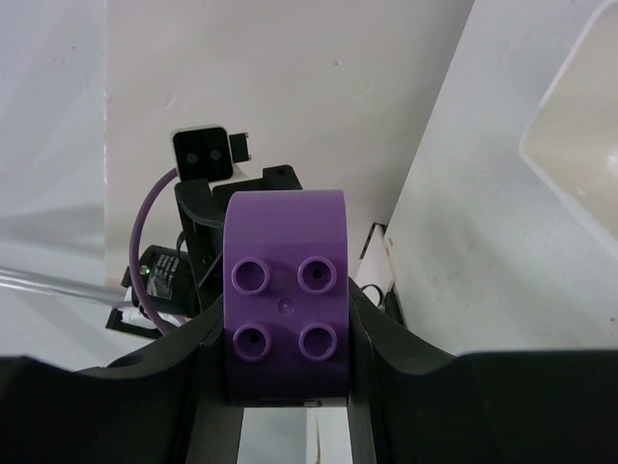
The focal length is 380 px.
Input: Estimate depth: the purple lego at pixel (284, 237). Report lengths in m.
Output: Around 0.10 m
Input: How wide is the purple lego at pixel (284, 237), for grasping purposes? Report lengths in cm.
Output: Around 3 cm
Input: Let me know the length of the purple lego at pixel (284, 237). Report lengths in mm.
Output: Around 56 mm
